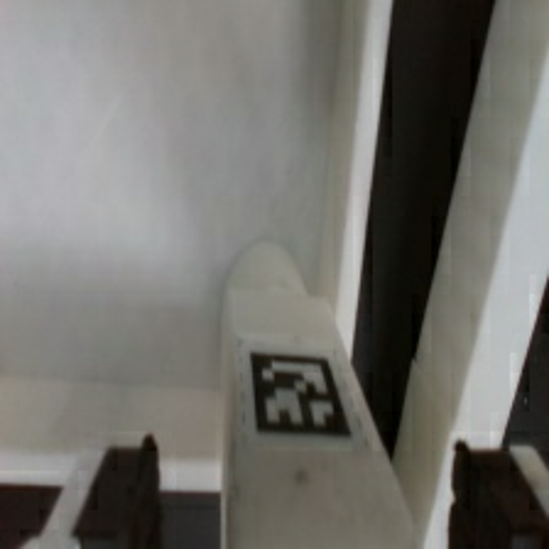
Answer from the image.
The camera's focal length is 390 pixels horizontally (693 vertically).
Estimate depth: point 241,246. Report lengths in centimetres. 14.1 centimetres
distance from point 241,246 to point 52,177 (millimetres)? 63 millimetres
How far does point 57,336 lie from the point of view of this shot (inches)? 5.4 inches
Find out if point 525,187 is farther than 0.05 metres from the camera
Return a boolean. True
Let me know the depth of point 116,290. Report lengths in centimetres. 13.8 centimetres
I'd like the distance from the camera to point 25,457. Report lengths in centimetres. 12.3 centimetres
